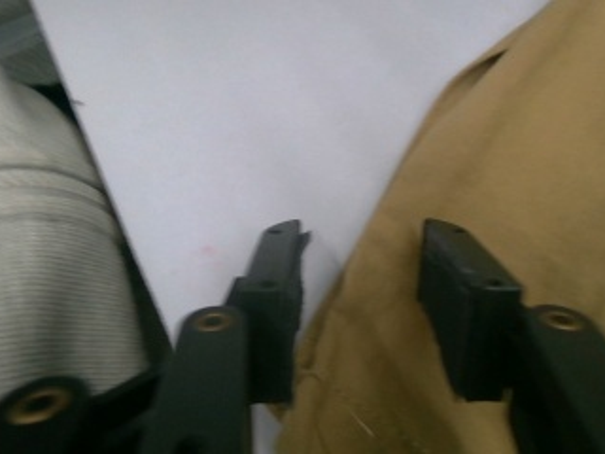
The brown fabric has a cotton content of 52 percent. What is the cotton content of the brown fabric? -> The cotton content of the brown fabric is 52 percent.
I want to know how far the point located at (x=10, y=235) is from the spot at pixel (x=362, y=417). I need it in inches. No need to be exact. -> 5 inches.
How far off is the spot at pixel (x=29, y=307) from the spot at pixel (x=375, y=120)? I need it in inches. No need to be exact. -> 5 inches.
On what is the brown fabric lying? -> A white surface.
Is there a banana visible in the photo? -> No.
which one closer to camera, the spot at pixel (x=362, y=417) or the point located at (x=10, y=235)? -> The spot at pixel (x=362, y=417).
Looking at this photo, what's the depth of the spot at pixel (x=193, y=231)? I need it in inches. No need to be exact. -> 5 inches.
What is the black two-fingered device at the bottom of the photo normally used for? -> It is normally used for grasping and holding objects.
